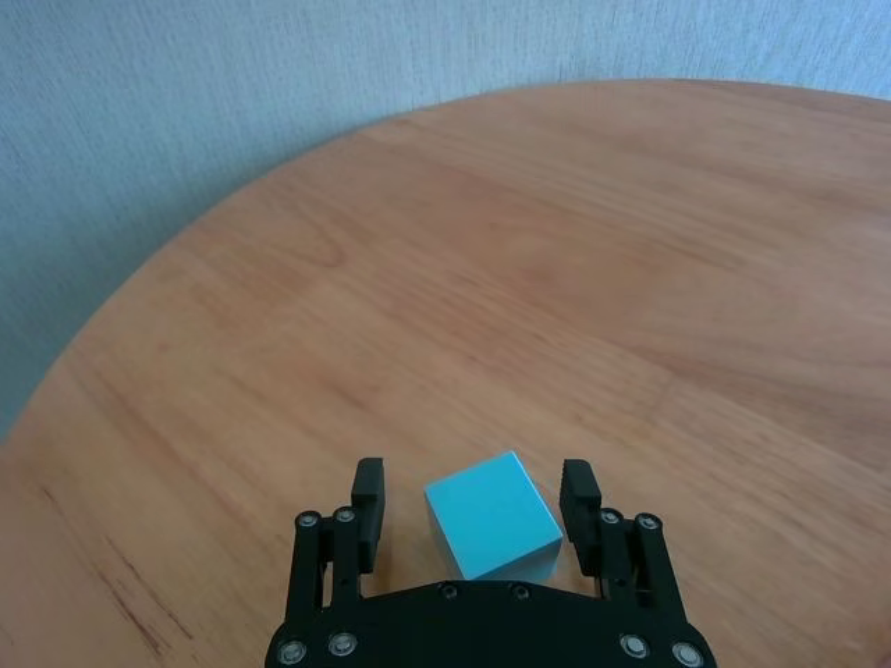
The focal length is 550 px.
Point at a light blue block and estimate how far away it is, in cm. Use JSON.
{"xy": [499, 532], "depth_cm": 14.6}
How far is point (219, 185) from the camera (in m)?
0.39
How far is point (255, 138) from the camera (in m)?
0.38
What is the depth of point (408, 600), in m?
0.10
